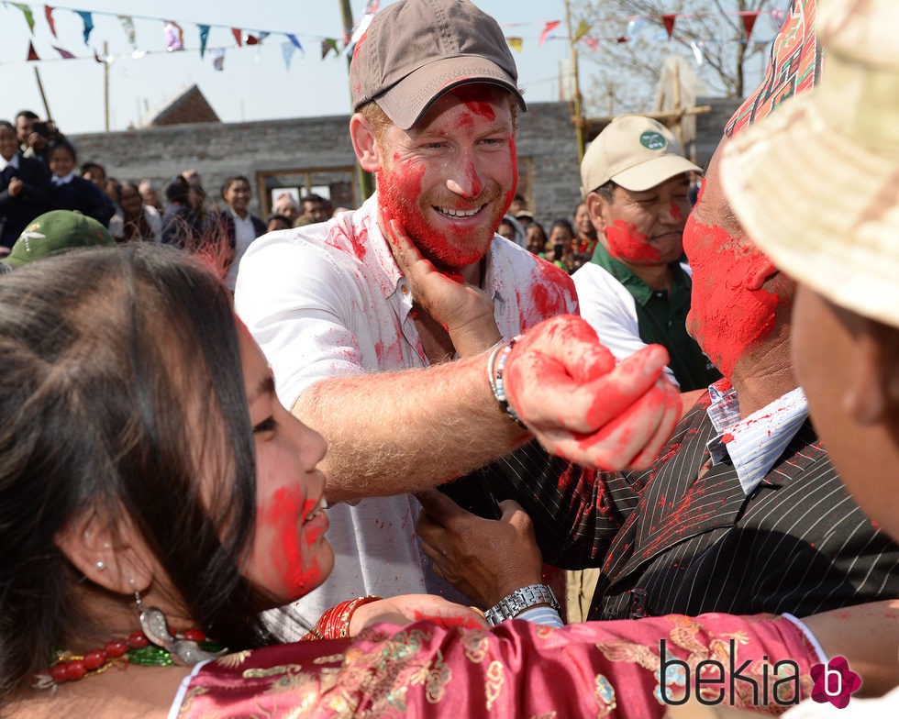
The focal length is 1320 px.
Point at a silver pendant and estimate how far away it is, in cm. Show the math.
Pixel: (172, 641)
Endpoints: (139, 615), (205, 660)
Size in pixels = sqrt((205 - 139)^2 + (660 - 615)^2) = 80 px
Physical size ≈ 5.5 cm
Distance = focal length * physical size / size in pixels = 1320 * 5.5 / 80 = 90.8 cm
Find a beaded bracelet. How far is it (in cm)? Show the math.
Pixel: (497, 378)
Endpoints: (497, 347), (518, 425)
Size in pixels = sqrt((518 - 497)^2 + (425 - 347)^2) = 81 px
Physical size ≈ 6.2 cm
Distance = focal length * physical size / size in pixels = 1320 * 6.2 / 81 = 101.0 cm
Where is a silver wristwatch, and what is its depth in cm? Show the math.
Pixel: (520, 602)
Endpoints: (484, 616), (551, 591)
Size in pixels = sqrt((551 - 484)^2 + (616 - 591)^2) = 72 px
Physical size ≈ 6.3 cm
Distance = focal length * physical size / size in pixels = 1320 * 6.3 / 72 = 115.5 cm
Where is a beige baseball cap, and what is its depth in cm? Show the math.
Pixel: (633, 156)
Endpoints: (581, 163), (680, 149)
Size in pixels = sqrt((680 - 581)^2 + (163 - 149)^2) = 100 px
Physical size ≈ 17.4 cm
Distance = focal length * physical size / size in pixels = 1320 * 17.4 / 100 = 229.7 cm
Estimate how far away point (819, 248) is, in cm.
68.5
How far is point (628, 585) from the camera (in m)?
1.197
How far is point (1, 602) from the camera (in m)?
0.905
